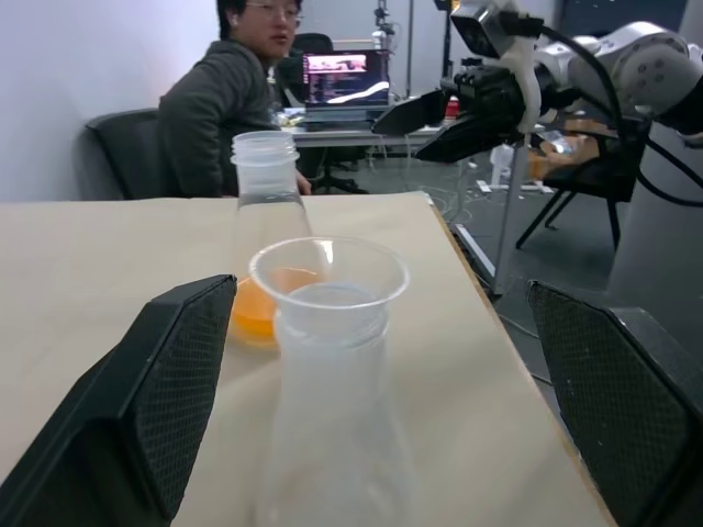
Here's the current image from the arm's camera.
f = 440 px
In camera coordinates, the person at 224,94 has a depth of 903 mm.
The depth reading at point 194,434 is 75 mm.
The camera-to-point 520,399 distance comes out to 290 mm.
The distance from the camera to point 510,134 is 322 mm.
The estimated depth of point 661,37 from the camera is 306 mm.
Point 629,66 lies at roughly 312 mm from the camera.
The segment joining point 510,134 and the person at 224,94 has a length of 745 mm.
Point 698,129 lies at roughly 332 mm from the camera.
